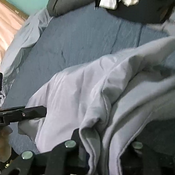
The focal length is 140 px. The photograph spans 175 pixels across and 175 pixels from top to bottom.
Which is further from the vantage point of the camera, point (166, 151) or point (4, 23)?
point (4, 23)

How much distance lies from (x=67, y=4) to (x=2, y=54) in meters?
1.254

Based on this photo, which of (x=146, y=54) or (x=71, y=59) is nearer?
(x=146, y=54)

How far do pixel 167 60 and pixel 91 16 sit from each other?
598mm

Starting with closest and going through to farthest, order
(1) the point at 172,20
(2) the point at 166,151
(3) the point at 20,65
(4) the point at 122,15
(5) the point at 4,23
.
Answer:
(2) the point at 166,151, (1) the point at 172,20, (4) the point at 122,15, (3) the point at 20,65, (5) the point at 4,23

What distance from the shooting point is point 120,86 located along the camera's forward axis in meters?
0.114

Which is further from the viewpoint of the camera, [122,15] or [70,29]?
[70,29]

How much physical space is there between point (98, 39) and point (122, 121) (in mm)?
551

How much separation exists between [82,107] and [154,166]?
0.318ft

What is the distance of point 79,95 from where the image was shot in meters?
0.157

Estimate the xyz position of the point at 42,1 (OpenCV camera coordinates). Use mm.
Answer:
(-604, -1070, 1479)

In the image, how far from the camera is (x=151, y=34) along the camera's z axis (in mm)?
417

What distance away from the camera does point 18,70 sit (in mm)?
1203

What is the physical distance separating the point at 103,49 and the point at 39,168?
515 millimetres

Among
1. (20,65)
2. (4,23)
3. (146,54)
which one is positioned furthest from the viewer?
(4,23)

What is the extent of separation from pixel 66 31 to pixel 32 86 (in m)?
0.427

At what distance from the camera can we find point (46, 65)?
81.3 cm

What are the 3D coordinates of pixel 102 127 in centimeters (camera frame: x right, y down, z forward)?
(1.1, 2.9, 9.9)

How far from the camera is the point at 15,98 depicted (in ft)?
2.989

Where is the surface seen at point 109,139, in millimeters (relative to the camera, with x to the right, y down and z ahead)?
(14, 36, 92)

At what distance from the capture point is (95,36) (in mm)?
625

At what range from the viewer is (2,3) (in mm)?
1551

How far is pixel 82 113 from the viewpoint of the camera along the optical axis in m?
0.142
